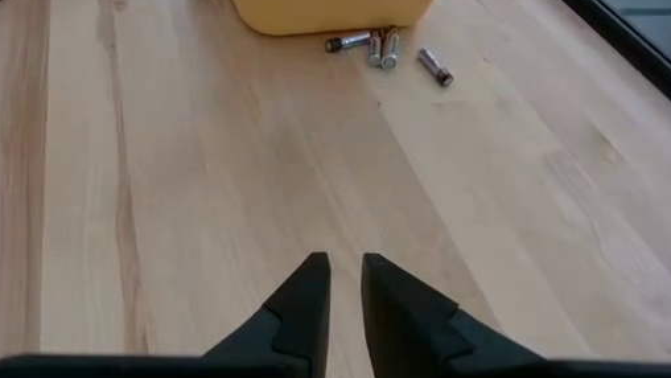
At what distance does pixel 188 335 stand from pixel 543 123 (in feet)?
1.006

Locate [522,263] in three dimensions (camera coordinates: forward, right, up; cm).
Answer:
(26.5, 11.2, -4.5)

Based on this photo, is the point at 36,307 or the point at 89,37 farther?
the point at 89,37

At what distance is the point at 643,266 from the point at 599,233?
32mm

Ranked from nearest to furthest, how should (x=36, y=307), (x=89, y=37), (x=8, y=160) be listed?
(x=36, y=307)
(x=8, y=160)
(x=89, y=37)

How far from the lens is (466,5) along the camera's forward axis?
17.34 inches

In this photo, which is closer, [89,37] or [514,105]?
[89,37]

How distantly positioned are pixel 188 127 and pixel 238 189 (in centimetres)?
5.9

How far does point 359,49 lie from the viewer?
0.360m

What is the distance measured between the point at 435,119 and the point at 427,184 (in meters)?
0.065

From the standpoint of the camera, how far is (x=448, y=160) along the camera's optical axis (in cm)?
30.4

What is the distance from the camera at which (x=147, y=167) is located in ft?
0.812

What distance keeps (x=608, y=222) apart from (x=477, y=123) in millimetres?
111

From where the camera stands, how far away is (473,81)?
366 millimetres

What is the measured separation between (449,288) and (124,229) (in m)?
0.182

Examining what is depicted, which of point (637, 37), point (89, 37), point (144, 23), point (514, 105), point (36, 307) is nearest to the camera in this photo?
point (36, 307)

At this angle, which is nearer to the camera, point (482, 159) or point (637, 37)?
point (482, 159)

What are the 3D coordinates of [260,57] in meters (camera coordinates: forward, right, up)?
(0.327, -0.058, 0.102)

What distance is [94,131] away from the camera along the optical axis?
253mm

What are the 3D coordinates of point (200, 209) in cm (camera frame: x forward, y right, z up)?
(23.9, -7.7, -1.2)

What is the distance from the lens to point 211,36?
1.084 ft

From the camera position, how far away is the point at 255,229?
0.784ft

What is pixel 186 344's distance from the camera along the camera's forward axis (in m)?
0.195
